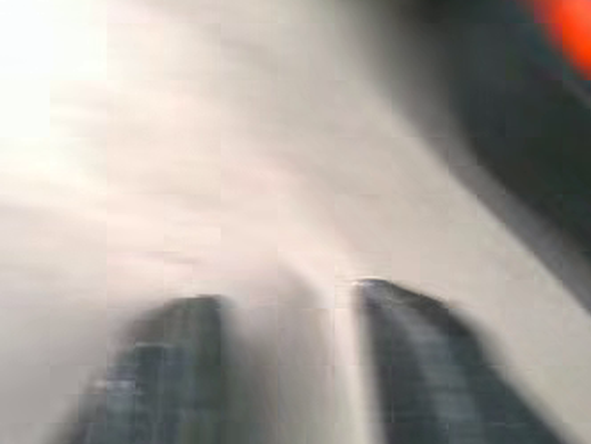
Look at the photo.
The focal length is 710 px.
Please tell me the depth of the spot at pixel <289, 300> as seen from the camera. No need to be exact.
105 millimeters.
Measure the straight-line distance from the spot at pixel <289, 300> to the spot at pixel <178, 350>. No need to be exact.
29 millimeters.
State how much farther from the camera the spot at pixel <460, 184> is than the spot at pixel <178, 350>. No need to be exact.
53 millimeters.
Estimate how far from the lens the spot at pixel <586, 31> is. No need to be exact.
135 millimeters.
How far into the scene is the spot at pixel <130, 284>, counting from the camera? No need to be exact.
96 millimeters.
Tell me the distance from the viewpoint to the spot at pixel <287, 361>. No need to be exact.
97 millimeters.
